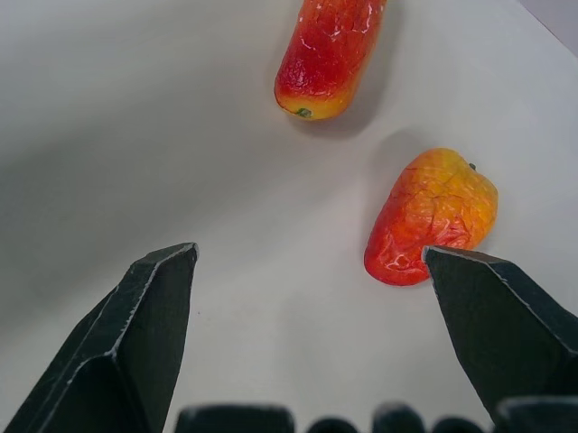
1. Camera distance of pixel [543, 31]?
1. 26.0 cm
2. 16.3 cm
1
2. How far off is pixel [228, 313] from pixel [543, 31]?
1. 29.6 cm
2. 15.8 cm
1
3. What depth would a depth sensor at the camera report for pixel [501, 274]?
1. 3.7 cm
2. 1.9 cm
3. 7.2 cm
3
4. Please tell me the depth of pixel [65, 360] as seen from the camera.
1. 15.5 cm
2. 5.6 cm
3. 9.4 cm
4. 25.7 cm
2
